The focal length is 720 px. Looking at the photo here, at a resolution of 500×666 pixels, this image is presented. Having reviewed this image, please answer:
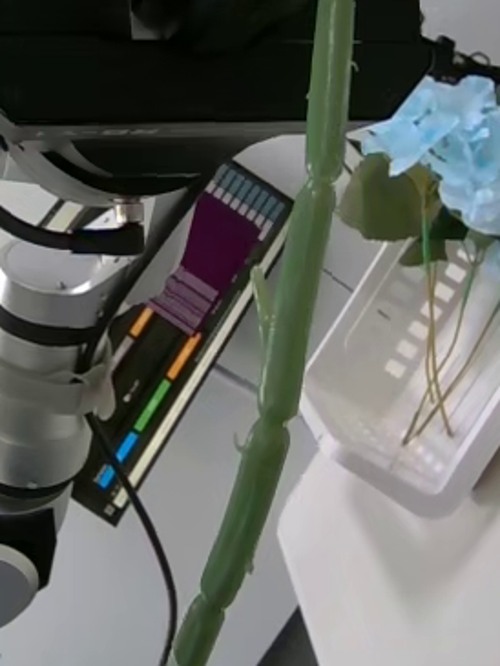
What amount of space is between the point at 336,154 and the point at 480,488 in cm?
55.3

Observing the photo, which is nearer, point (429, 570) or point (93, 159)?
point (93, 159)

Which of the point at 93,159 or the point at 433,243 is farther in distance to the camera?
the point at 433,243

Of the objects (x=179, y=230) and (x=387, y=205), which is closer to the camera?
(x=179, y=230)

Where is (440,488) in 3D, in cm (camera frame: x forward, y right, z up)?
(57.6, 14.2, -11.5)

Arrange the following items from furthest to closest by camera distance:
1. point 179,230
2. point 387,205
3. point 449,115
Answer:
1. point 387,205
2. point 449,115
3. point 179,230

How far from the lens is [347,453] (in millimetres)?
594

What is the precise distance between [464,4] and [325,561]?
2.147 m

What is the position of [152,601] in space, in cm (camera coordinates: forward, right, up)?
(256.2, -34.0, -91.3)

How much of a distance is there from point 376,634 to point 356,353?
0.960 ft

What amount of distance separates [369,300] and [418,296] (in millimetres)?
54

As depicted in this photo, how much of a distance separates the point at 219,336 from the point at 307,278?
1990mm

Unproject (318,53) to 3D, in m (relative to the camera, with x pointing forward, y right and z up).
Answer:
(0.103, 0.010, 0.041)

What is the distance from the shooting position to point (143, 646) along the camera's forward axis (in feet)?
8.488

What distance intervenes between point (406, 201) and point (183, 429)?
1923mm

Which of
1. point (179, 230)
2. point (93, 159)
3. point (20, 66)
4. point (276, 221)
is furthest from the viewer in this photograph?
point (276, 221)

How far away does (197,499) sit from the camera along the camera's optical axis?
2518 millimetres

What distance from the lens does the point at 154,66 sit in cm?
15.2

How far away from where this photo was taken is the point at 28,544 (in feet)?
1.321

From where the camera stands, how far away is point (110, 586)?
2.534 meters

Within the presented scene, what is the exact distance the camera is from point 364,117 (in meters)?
0.172

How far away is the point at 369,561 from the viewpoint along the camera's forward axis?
713 millimetres

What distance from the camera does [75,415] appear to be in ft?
1.269
